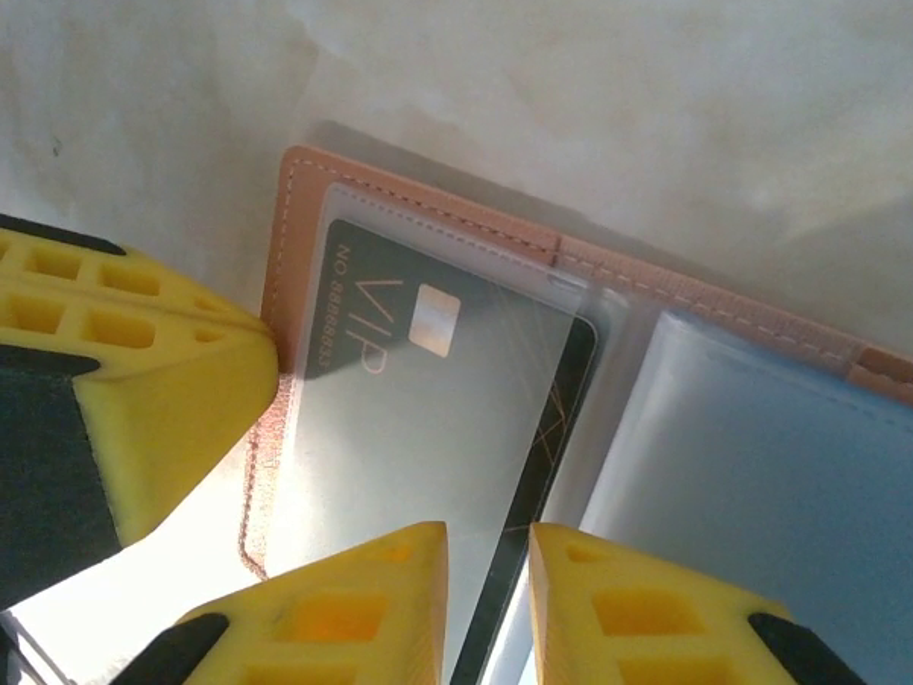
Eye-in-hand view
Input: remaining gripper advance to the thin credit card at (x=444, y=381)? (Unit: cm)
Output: 1.9 cm.
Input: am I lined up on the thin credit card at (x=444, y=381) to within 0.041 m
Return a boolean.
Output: True
